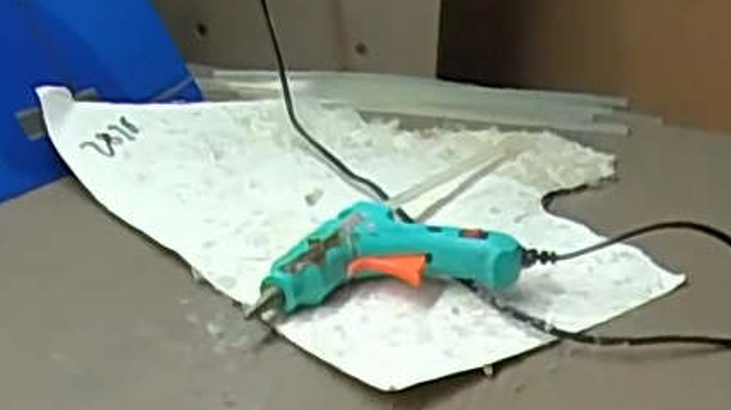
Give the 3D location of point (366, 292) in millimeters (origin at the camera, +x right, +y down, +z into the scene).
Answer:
(1, 45, 513)

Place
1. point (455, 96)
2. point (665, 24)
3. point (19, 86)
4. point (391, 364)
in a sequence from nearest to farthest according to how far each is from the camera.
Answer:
point (391, 364) < point (19, 86) < point (455, 96) < point (665, 24)

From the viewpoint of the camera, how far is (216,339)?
0.475 m

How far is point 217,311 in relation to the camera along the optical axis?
505mm

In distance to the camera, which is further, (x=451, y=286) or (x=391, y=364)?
(x=451, y=286)

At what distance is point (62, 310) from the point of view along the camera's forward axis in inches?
19.65

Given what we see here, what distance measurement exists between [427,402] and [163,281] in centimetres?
17.8

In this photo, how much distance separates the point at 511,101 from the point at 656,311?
36.8 centimetres

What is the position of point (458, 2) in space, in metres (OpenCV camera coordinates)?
(0.094, -0.203, 0.999)

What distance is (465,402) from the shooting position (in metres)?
0.432

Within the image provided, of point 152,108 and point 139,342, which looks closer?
point 139,342

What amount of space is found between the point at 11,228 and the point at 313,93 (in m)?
0.340

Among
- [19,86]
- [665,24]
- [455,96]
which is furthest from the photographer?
[665,24]

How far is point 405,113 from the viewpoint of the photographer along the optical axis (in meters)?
0.828

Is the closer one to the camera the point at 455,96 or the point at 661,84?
the point at 455,96

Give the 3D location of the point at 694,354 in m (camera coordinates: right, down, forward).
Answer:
(0.158, 0.072, 0.478)

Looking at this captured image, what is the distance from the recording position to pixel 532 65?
108.8 cm

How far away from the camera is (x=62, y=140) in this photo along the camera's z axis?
2.178 feet

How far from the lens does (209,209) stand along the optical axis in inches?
24.72

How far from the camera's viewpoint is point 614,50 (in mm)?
1036

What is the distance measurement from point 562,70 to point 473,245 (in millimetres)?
616

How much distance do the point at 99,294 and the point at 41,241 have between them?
3.03 inches

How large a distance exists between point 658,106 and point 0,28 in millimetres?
657
